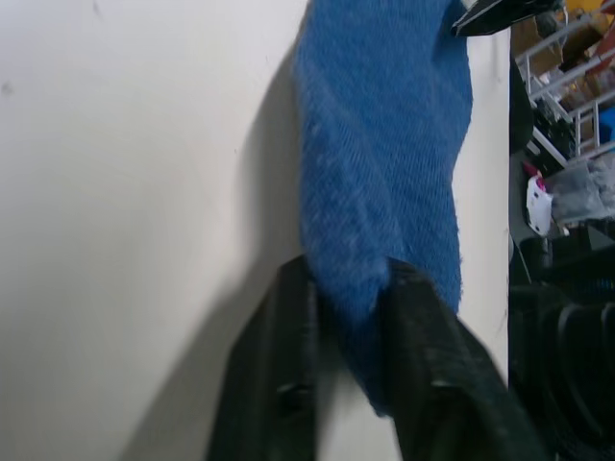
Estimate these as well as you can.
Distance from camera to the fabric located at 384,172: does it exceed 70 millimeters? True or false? true
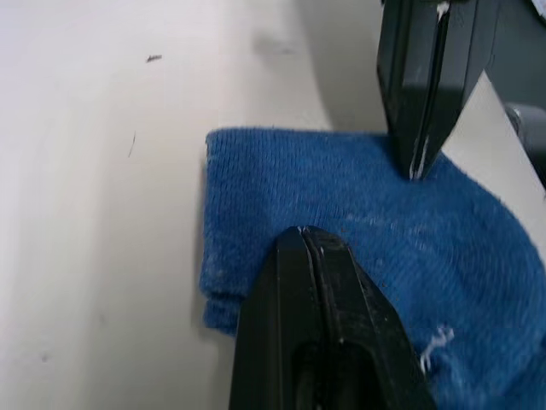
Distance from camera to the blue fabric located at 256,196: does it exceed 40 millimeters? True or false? true
